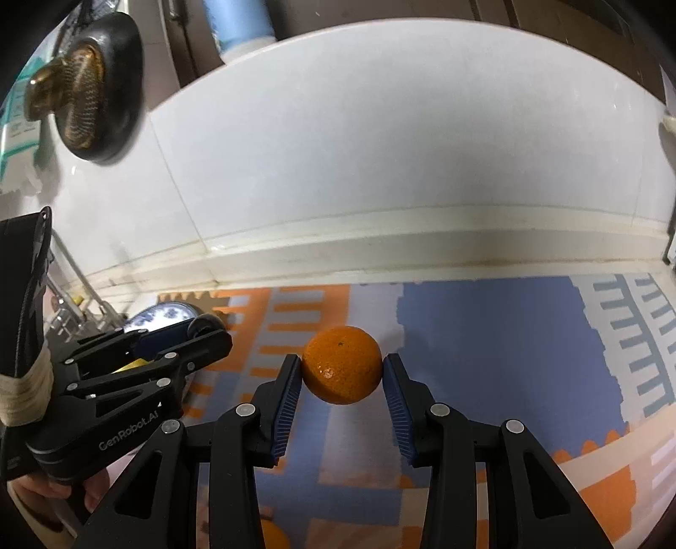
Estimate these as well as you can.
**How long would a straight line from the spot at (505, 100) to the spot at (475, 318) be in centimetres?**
19.5 cm.

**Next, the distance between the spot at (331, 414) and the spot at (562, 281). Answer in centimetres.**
25.2 cm.

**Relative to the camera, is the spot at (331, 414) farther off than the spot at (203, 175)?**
No.

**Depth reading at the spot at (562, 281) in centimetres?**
19.5 cm.

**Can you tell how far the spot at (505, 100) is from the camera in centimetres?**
14.4 cm.

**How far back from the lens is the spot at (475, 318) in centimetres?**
19.8 cm.

